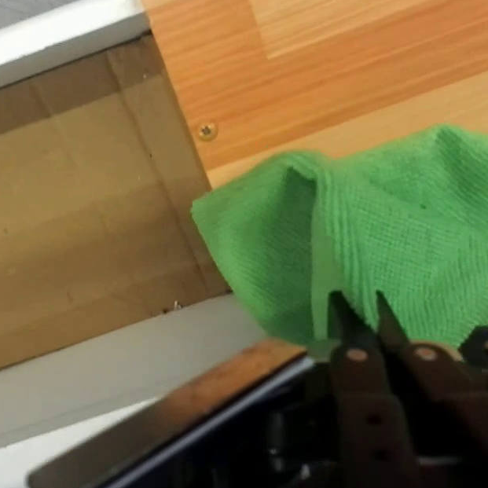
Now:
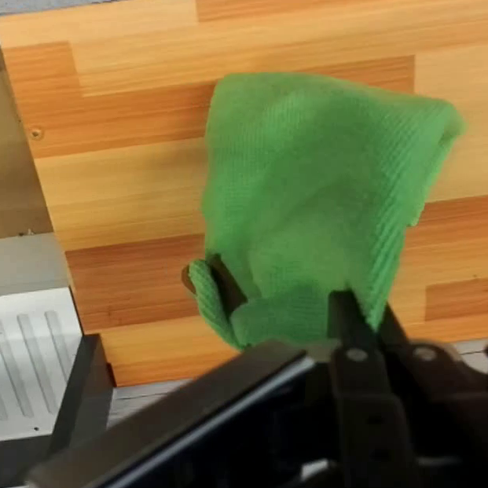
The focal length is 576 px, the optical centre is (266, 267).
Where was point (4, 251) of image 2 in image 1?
[151, 333]
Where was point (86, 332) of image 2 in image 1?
hidden
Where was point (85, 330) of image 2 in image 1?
hidden
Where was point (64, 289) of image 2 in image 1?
hidden
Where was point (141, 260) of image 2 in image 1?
hidden
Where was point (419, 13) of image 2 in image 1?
out of view
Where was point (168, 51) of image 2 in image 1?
out of view
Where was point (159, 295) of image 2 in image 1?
hidden
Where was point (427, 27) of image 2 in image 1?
out of view
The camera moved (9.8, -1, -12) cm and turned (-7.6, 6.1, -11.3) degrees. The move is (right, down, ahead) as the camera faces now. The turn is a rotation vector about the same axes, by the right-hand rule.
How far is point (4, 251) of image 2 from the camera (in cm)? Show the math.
In image 1: (151, 333)
Lens distortion: small
Without the rotation = (151, 333) rotated by (7.6, -6.1, 11.3) degrees = (83, 227)
Shift in x = 83 − 4 = 79 px
Pixels from centre = 83 − 266 = -183 px
Depth = (focal length × move right − pixels from centre × move ahead) ÷ shift = (576 × 9.8 − (-183) × (-12)) ÷ 79 = (5644.8 − 2196) ÷ 79 = 3448.8 ÷ 79 = 43.7 cm
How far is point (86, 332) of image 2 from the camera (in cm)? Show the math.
In image 1: hidden, so can't triangulate
Depth by eye ≈ 38.9 cm
